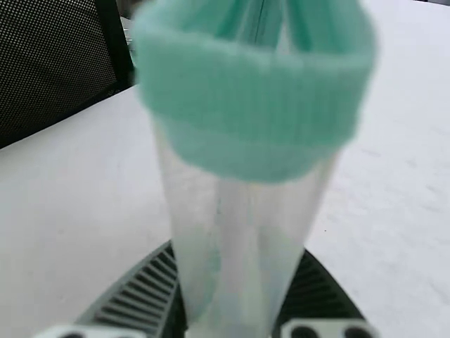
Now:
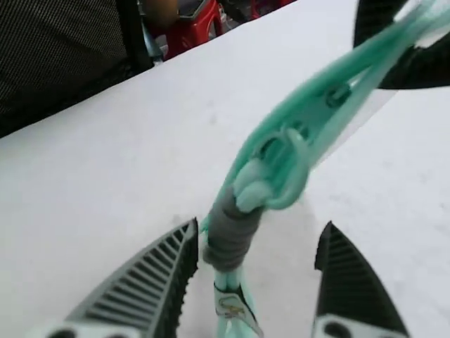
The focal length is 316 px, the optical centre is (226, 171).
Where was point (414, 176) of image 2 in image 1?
[383, 156]
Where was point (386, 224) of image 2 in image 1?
[355, 202]
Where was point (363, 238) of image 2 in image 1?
[333, 216]
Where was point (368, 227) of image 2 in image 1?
[337, 205]
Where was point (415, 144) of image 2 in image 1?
[384, 127]
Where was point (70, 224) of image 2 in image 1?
[31, 211]
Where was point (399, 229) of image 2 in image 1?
[368, 206]
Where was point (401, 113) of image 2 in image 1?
[371, 99]
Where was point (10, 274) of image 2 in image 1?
out of view
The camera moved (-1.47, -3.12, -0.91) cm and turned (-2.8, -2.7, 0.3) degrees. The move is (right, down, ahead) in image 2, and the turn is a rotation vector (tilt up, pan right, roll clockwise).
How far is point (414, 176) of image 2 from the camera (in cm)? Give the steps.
Same point in image 1: (383, 156)
Lens distortion: small
With the camera's turn undone = (383, 156) rotated by (2.8, 2.7, -0.3) degrees = (403, 139)
Shift in y = 139 - 176 = -37 px
Pixels from centre = 139 - 171 = -32 px
Depth = (focal length × move down - pixels from centre × move ahead) / shift = (316 × (-3.12) - (-32) × (-0.91)) / (-37) = (-985.92 - 29.12) / (-37) = -1015.04 / (-37) = 27.4 cm
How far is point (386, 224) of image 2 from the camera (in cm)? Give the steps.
Same point in image 1: (355, 202)
Lens distortion: small
With the camera's turn undone = (355, 202) rotated by (2.8, 2.7, -0.3) degrees = (372, 186)
Shift in y = 186 - 224 = -38 px
Pixels from centre = 186 - 171 = 15 px
Depth = (focal length × move down - pixels from centre × move ahead) / shift = (316 × (-3.12) - 15 × (-0.91)) / (-38) = (-985.92 - (-13.65)) / (-38) = -972.27 / (-38) = 25.6 cm
